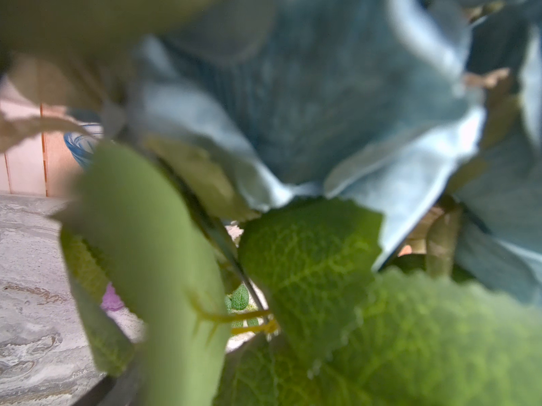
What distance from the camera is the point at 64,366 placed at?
0.266 m

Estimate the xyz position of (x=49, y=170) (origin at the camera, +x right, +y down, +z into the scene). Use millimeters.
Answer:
(-439, -61, 480)

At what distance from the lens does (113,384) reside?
0.066 m

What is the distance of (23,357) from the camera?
0.861ft

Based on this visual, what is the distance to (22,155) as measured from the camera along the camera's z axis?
453 mm

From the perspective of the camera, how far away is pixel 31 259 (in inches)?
14.10

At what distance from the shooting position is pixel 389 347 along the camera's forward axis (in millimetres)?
49

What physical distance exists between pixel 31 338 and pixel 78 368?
0.068 metres

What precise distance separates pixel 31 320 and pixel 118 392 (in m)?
0.353

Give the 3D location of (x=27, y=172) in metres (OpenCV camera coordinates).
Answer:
(-0.469, -0.056, 0.467)

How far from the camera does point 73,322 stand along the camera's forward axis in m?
0.306

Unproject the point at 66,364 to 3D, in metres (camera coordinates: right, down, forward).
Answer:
(-0.233, 0.174, 0.269)

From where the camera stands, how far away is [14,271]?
33.5 cm

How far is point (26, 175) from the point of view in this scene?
18.45 inches
